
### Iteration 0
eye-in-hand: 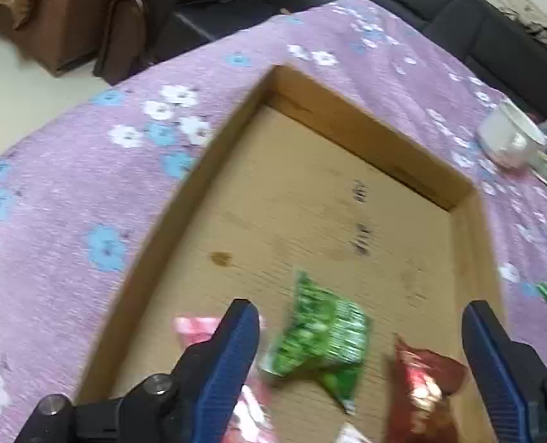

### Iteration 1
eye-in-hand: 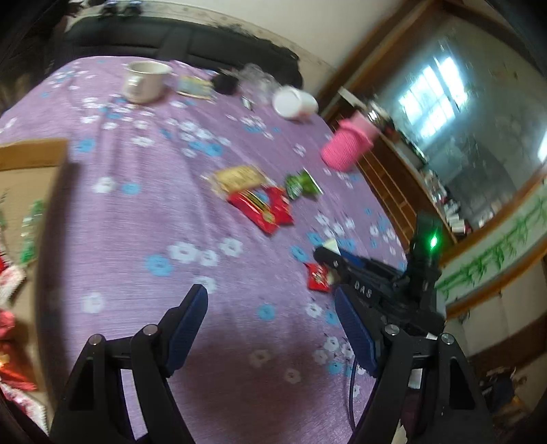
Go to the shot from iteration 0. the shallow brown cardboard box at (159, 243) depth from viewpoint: 17 cm.
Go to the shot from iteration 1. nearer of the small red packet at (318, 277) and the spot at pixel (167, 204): The spot at pixel (167, 204).
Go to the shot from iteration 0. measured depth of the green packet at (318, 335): 17 cm.
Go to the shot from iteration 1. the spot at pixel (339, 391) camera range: 17 cm.
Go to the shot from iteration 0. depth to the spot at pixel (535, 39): 124 cm.
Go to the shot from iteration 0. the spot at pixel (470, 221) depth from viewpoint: 29 cm.
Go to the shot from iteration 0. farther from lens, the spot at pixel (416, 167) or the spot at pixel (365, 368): The spot at pixel (416, 167).
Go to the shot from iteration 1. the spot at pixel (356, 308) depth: 9 cm.
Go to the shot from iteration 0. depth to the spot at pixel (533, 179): 46 cm.
